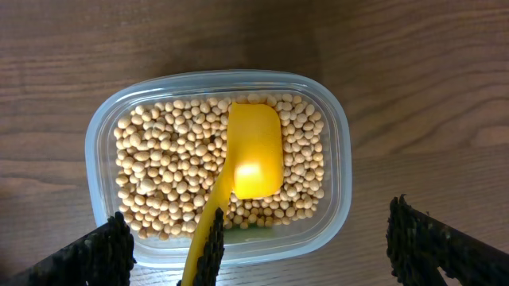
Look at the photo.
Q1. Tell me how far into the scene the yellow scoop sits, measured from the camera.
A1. 153 mm

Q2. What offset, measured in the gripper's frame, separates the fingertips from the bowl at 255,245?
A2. 2 mm to the right, 60 mm down and 53 mm forward

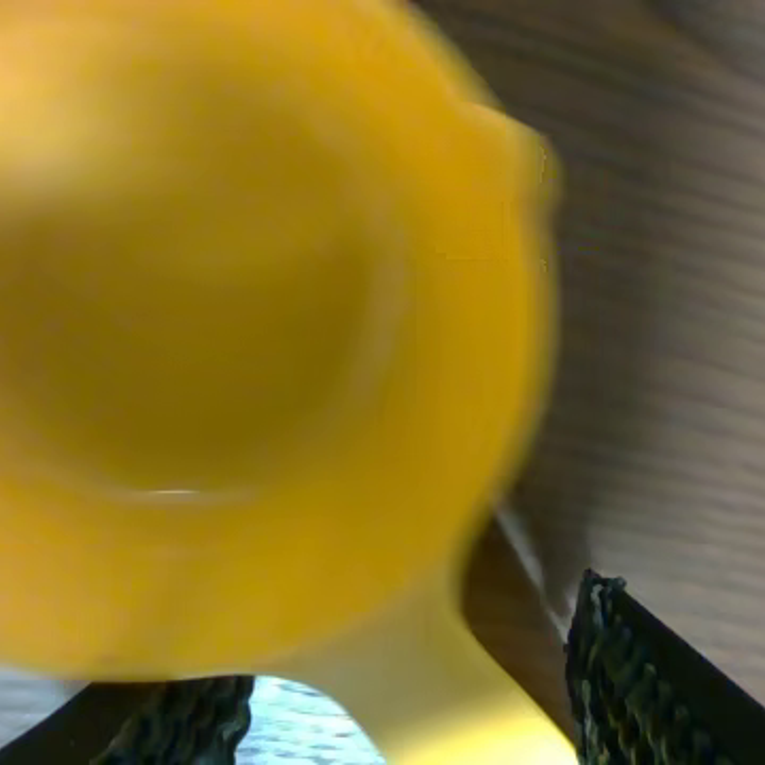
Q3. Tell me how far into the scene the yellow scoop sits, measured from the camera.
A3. 85 mm

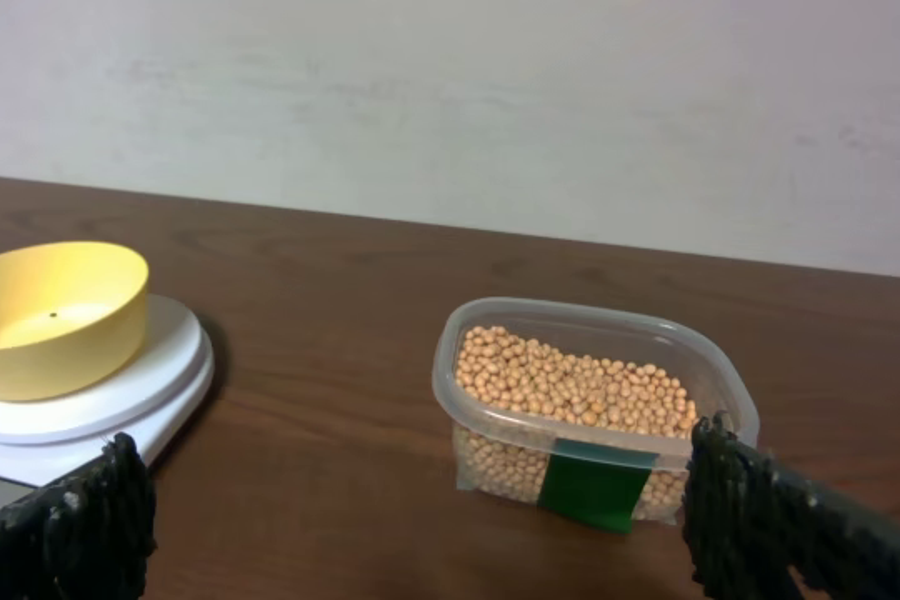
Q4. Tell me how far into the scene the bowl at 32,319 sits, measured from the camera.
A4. 335 mm

